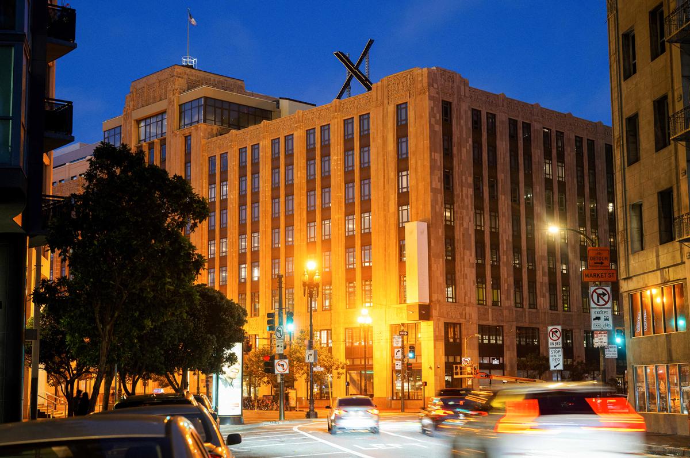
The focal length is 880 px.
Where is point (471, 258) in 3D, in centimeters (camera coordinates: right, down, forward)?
(1157, 268, 7988)

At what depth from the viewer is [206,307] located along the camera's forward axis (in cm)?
5072

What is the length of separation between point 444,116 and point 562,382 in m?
66.2

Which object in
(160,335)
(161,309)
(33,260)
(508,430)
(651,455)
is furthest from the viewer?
(33,260)

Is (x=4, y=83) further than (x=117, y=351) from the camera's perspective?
No

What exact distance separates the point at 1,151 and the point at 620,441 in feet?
54.7

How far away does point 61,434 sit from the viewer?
15.5 feet

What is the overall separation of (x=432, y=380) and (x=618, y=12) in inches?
1690

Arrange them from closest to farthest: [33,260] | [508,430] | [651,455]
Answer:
1. [508,430]
2. [651,455]
3. [33,260]

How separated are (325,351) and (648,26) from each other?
50.0 metres

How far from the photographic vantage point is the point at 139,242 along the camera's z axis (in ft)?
88.2

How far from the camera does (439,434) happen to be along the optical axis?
33562 millimetres

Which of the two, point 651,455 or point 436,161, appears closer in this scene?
point 651,455

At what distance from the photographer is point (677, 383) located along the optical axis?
110ft

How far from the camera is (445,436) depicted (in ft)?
106

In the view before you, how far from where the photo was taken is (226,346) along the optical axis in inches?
1954

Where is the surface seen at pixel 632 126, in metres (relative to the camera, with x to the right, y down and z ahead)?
(12.20, -4.34, 37.12)

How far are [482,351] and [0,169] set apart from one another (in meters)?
62.6

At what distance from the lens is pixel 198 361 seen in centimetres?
4597

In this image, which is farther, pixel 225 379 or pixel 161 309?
pixel 225 379

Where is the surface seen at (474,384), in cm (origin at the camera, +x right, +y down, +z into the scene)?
(830, 999, 5631)

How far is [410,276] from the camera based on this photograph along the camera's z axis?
250 ft

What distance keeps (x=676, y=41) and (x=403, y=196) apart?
4836 cm
